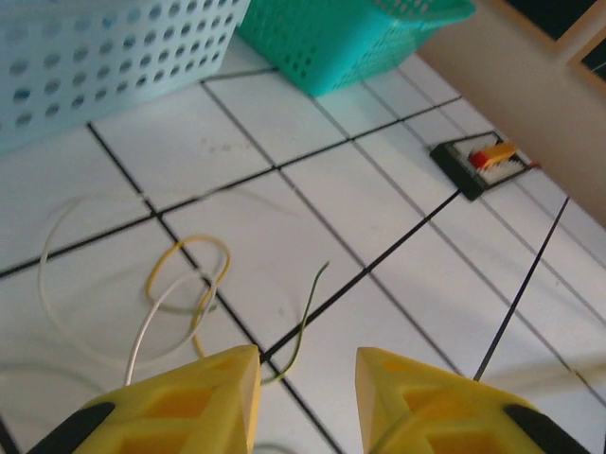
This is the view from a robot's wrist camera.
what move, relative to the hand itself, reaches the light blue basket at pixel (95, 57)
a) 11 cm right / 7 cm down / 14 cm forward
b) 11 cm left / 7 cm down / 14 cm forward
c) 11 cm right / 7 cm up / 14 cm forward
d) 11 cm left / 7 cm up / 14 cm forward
d) 11 cm left / 7 cm up / 14 cm forward

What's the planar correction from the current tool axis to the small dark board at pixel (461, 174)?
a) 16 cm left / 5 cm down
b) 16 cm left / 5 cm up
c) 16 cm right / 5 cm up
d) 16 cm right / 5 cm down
d) 16 cm right / 5 cm down

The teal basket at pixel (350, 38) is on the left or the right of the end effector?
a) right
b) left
a) right

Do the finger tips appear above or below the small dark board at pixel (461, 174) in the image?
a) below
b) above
a) below

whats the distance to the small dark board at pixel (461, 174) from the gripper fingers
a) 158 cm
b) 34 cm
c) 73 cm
b) 34 cm

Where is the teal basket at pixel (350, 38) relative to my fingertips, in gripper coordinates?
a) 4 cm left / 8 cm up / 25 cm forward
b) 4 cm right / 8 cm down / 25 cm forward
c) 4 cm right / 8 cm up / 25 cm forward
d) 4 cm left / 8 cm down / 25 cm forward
c) 4 cm right / 8 cm up / 25 cm forward

